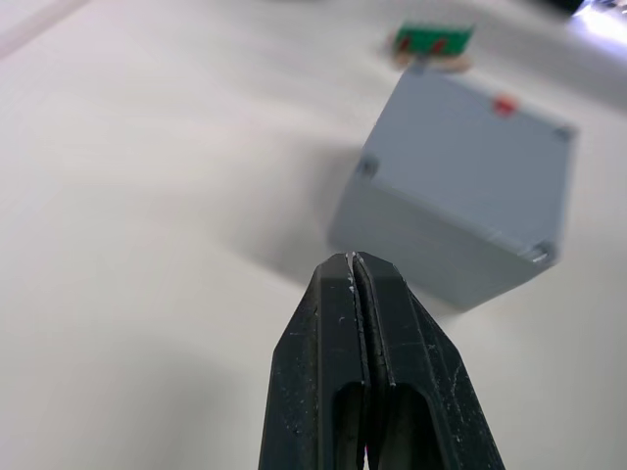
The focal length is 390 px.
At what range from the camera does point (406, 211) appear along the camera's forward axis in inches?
5.34

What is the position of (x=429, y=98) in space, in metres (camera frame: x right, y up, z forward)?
(0.048, 0.056, 0.157)

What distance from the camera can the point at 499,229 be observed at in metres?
0.130

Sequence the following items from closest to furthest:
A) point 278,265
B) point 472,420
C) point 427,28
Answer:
point 472,420 → point 278,265 → point 427,28

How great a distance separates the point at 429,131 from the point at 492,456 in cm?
11.9

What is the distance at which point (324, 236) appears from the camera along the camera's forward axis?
183mm

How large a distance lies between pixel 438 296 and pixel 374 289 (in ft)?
0.358

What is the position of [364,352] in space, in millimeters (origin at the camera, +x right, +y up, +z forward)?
(8, -19, 62)

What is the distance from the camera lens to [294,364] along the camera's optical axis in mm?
61

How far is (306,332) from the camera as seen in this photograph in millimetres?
66

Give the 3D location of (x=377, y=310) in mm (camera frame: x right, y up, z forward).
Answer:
(11, -13, 67)

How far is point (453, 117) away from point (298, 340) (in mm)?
125

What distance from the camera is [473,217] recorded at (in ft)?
0.427

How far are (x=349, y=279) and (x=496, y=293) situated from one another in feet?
0.335

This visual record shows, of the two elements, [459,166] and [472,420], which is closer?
[472,420]

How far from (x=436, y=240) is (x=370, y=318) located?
0.274ft

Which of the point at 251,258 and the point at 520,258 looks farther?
the point at 251,258

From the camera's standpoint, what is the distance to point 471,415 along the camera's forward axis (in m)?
0.055

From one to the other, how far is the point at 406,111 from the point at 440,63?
0.127 metres

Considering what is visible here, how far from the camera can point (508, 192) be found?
5.48 inches

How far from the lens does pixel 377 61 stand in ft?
0.852

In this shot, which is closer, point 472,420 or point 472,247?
point 472,420

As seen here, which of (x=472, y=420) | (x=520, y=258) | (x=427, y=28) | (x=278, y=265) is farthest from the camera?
(x=427, y=28)
